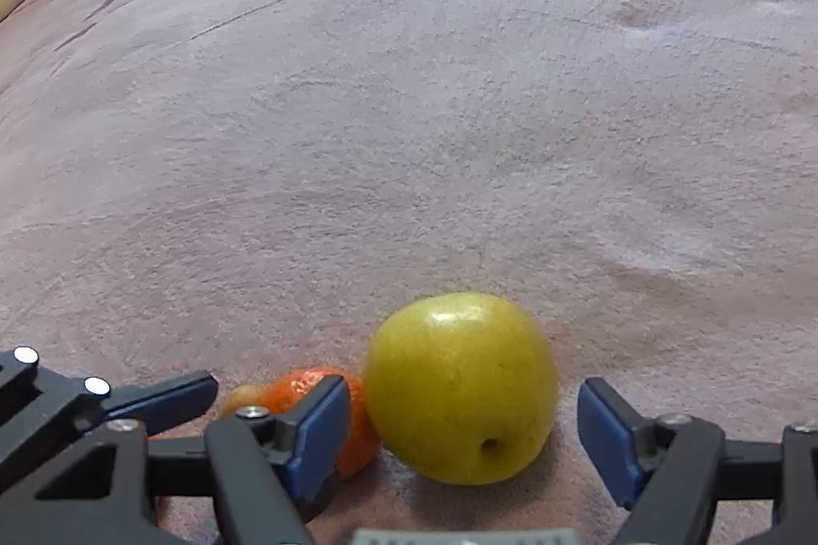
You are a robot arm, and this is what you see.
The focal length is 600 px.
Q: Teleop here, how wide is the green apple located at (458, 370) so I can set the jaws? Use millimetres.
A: 62 millimetres, roughly.
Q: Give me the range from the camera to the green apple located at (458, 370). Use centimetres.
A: Approximately 17.4 centimetres.
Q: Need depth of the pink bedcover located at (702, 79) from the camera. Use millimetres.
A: Around 308 millimetres.
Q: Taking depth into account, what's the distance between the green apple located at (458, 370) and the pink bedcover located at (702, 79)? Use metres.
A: I'd say 0.230 metres.
